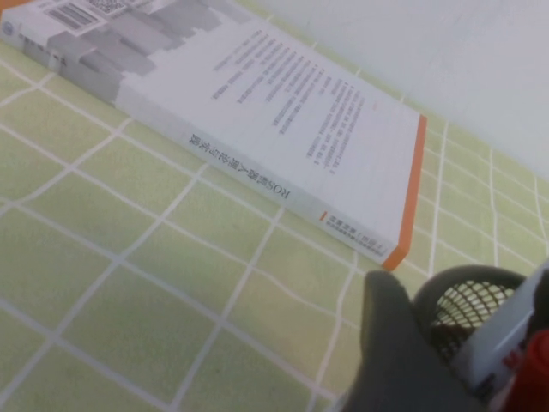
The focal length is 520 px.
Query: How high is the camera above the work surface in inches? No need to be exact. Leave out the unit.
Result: 7
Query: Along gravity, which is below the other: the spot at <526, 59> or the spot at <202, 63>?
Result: spot at <202, 63>
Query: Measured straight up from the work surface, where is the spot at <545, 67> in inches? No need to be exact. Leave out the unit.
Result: 3
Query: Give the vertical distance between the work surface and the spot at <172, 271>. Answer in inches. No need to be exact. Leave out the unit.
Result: 0
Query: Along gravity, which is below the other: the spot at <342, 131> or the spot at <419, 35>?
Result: spot at <342, 131>
